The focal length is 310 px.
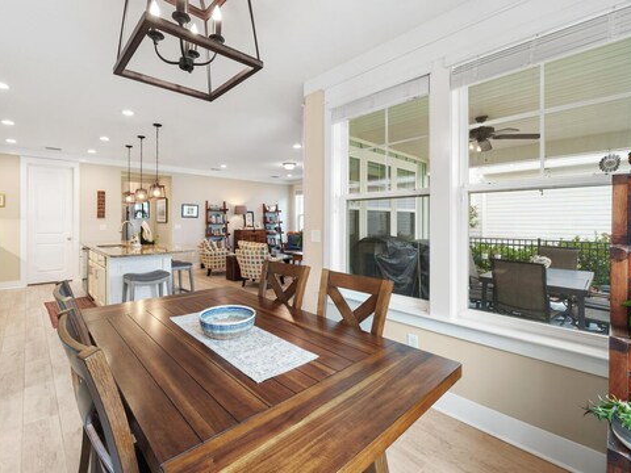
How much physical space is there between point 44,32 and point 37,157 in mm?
4637

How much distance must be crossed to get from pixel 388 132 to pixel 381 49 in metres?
0.61

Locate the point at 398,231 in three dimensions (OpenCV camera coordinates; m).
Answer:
(0.66, -0.04, 2.60)

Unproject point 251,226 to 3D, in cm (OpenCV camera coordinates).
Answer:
(-191, -29, 886)

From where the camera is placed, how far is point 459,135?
215 centimetres

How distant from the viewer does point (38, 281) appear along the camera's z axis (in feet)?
17.9

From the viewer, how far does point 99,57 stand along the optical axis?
2419 millimetres

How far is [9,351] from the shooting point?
2.73m

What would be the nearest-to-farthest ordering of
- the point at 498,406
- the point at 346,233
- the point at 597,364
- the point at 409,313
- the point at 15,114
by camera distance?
the point at 597,364
the point at 498,406
the point at 409,313
the point at 346,233
the point at 15,114

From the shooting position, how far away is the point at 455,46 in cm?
207

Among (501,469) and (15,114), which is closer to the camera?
(501,469)

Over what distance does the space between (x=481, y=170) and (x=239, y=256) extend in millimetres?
4561

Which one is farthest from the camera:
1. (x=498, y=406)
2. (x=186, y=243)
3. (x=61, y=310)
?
(x=186, y=243)

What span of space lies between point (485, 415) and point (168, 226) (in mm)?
7216

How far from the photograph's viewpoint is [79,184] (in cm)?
587

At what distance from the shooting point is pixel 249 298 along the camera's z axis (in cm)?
193

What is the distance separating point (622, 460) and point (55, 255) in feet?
24.9

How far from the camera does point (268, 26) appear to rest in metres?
2.12

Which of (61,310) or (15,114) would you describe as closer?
(61,310)

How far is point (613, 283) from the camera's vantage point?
1316mm

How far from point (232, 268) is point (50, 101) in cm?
400

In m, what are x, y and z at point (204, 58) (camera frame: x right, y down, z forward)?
(-0.95, -1.50, 2.54)

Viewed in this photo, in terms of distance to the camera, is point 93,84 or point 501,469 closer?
point 501,469
